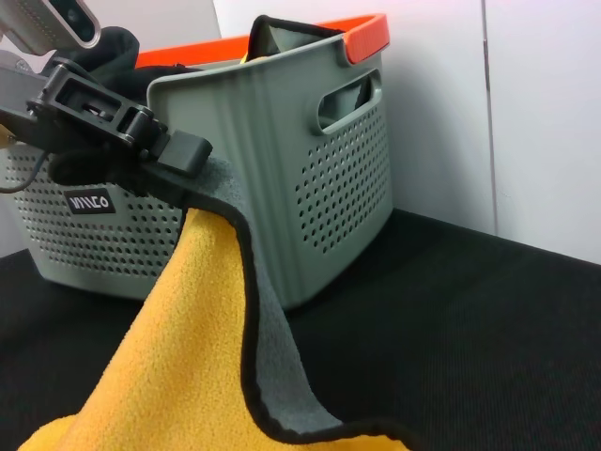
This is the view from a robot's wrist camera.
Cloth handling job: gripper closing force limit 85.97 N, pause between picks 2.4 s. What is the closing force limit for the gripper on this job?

The gripper's closing force limit is 85.97 N.

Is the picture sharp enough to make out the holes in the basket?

Yes, the rows of small holes in the basket's sides are clearly visible.

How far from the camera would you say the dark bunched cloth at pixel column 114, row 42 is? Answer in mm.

Approximately 508 mm.

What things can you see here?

A gripper, a yellow and grey cloth, a basket with cloths in it, a black surface and a white wall.

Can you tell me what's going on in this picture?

A gripper is holding a yellow and grey cloth with black edging in front of a grey perforated basket with an orange rim, which sits on a black surface by a white wall.

